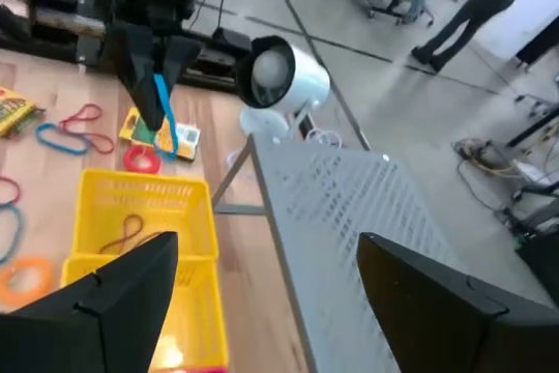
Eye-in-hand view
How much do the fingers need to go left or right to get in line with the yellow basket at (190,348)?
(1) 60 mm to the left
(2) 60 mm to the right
(1) 60 mm to the left

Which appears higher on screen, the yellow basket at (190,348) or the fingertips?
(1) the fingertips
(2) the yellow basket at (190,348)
(1) the fingertips

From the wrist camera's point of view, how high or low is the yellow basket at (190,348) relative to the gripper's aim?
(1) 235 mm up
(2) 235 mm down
(2) 235 mm down

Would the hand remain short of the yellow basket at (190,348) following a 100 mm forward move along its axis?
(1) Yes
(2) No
(1) Yes

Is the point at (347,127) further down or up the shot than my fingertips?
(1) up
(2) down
(1) up

